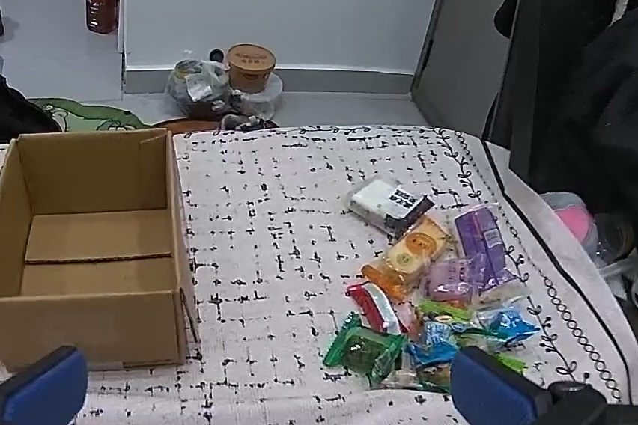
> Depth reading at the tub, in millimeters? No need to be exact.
1461 millimeters.
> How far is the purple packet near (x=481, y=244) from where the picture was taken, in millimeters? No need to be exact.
535 millimeters.
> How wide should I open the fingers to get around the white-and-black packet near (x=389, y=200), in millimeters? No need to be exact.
71 millimeters.
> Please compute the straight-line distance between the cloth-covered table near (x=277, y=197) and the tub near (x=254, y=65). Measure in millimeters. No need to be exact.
949 millimeters.
